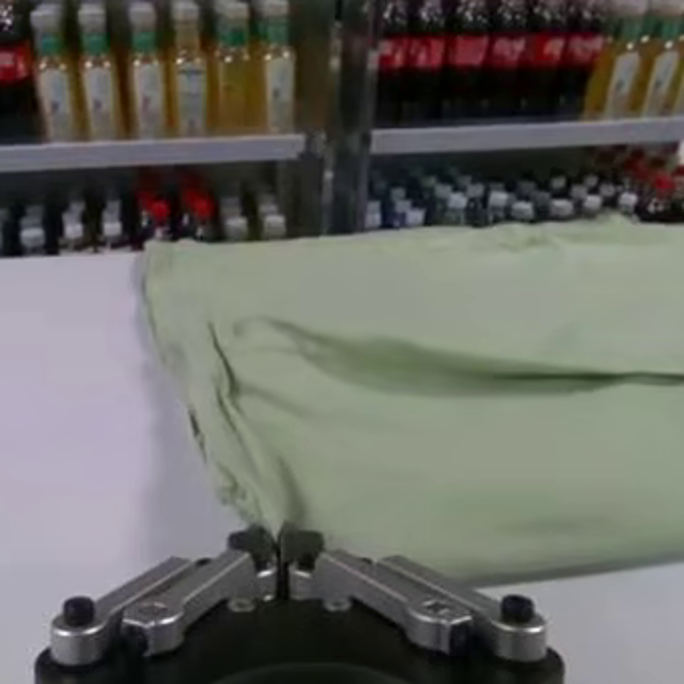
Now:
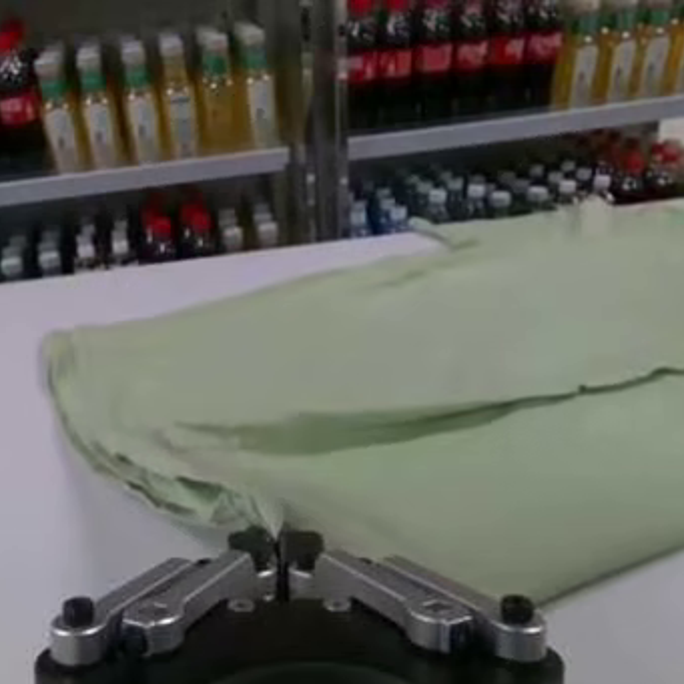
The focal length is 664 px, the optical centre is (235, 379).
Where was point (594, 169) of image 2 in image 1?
[618, 186]
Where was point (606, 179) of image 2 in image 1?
[632, 198]
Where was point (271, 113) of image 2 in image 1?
[289, 95]
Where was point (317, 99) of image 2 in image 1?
[341, 84]
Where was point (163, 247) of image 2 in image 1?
[160, 233]
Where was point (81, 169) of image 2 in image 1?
[75, 138]
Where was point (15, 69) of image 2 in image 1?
[8, 19]
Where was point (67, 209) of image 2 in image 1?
[55, 183]
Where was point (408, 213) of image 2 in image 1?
[425, 218]
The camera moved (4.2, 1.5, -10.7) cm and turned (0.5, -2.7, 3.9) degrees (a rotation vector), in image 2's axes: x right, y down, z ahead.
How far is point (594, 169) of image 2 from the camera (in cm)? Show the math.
Match in image 1: (618, 186)
Lens distortion: small
Without the rotation = (618, 186) rotated by (-0.5, 2.7, -3.9) degrees = (645, 160)
Parallax in x = 645 - 594 = 51 px
Pixels from centre = 645 - 235 = 410 px
Depth = (focal length · move right - pixels from centre · move ahead) / parallax = (664 · 4.2 - 410 · (-10.7)) / 51 = (2788.8 - (-4387)) / 51 = 7175.8 / 51 = 140.7 cm
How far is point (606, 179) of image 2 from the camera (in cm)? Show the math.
Match in image 1: (632, 198)
Lens distortion: small
Without the rotation = (632, 198) rotated by (-0.5, 2.7, -3.9) degrees = (661, 171)
Parallax in x = 661 - 606 = 55 px
Pixels from centre = 661 - 235 = 426 px
Depth = (focal length · move right - pixels from centre · move ahead) / parallax = (664 · 4.2 - 426 · (-10.7)) / 55 = (2788.8 - (-4558.2)) / 55 = 7347 / 55 = 133.6 cm
